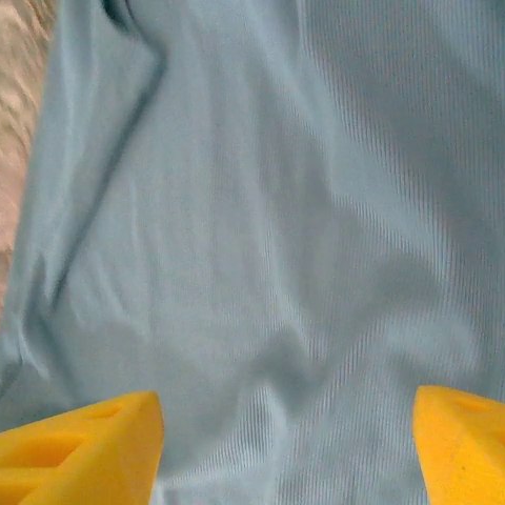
how far ahead of the gripper tips is the teal fabric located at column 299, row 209 along its axis
(Unit: cm)
roughly 11.2 cm
State the lateral offset of the teal fabric with respect to the gripper tips. (Unit: cm)
0.7 cm right
wrist cam: the teal fabric above or below the jaws' center line, how far
(Unit: cm)
0.8 cm up
